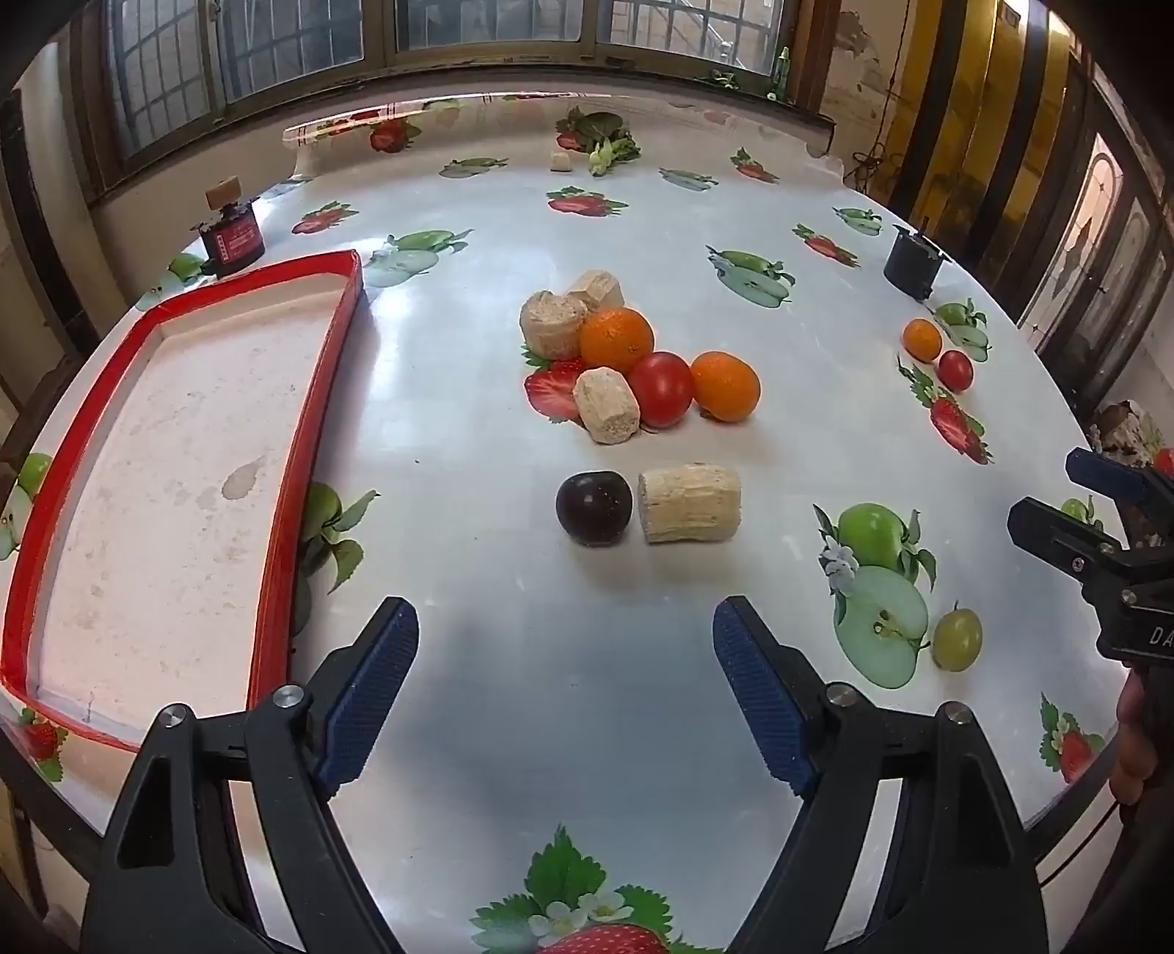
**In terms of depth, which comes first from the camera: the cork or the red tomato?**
the cork

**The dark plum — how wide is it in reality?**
2.8 centimeters

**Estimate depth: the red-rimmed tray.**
17.6 centimeters

